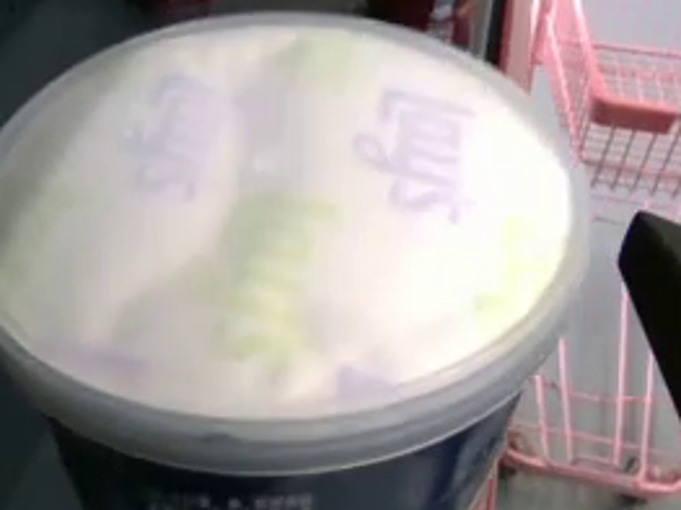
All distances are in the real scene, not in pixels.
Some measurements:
the spot at 102,159 → the spot at 322,208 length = 3 cm.
the spot at 353,208 distance to camera = 10 cm.
distance from camera to the spot at 423,239 = 10 cm.
which nearer the spot at 330,55 or the spot at 402,459 = The spot at 402,459.
distance from the spot at 353,208 to the spot at 125,402 = 3 cm.
the spot at 322,208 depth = 10 cm.
depth of the spot at 125,402 = 8 cm.
distance camera to the spot at 102,159 = 10 cm.
